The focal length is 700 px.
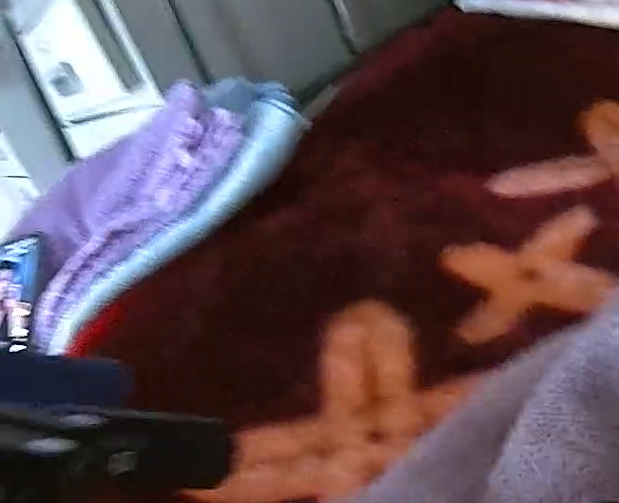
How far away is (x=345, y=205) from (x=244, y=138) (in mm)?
98

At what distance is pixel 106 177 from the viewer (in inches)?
20.75

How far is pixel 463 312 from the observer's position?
1.113 feet

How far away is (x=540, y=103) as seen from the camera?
48.6 cm

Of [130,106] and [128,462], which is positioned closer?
[128,462]

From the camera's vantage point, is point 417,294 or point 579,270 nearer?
point 579,270

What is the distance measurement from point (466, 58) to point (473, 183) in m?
0.18

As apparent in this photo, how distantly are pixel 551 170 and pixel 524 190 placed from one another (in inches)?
1.00

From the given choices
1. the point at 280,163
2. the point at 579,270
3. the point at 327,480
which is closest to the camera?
the point at 327,480

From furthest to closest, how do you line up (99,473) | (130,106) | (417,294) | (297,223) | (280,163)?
(130,106) → (280,163) → (297,223) → (417,294) → (99,473)

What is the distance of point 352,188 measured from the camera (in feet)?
1.52

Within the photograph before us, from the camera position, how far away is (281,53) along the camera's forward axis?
0.68 m

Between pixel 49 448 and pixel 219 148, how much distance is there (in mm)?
378

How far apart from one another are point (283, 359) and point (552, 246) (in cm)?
14.9

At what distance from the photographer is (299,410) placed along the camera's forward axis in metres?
0.32

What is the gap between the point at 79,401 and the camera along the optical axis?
0.23 m

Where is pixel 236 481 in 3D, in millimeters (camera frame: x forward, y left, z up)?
(301, 34, -99)

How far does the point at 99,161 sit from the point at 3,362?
0.34m

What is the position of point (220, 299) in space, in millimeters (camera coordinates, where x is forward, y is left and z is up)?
(407, 52, -27)

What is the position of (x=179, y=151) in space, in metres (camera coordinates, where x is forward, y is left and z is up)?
(0.502, 0.094, 0.072)

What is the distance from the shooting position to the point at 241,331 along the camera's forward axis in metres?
0.38

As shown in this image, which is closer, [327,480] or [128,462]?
[128,462]

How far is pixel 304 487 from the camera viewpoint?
285 millimetres
